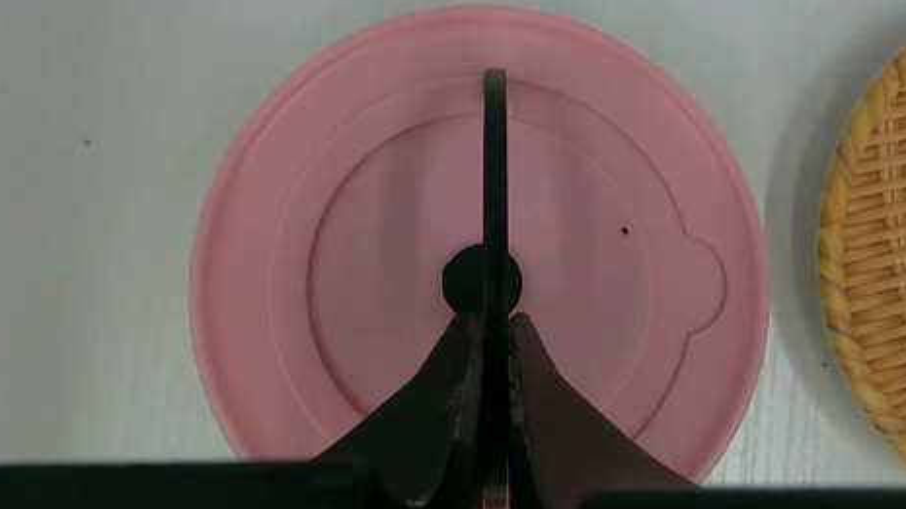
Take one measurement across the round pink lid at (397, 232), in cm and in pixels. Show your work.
Physical span ≈ 12.1 cm
Opposite edges: (199, 223), (764, 250)
Apparent span = √((764 − 199)² + (250 − 223)²) = 566 px
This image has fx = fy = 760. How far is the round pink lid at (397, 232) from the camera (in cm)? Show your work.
Depth = focal length × physical span / apparent span = 760 × 12.1 / 566 = 16.2 cm
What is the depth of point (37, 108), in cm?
24.7
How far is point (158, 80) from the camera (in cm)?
24.9
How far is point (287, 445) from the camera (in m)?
0.158
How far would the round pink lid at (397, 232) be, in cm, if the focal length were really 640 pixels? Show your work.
Depth = focal length × physical span / apparent span = 640 × 12.1 / 566 = 13.7 cm
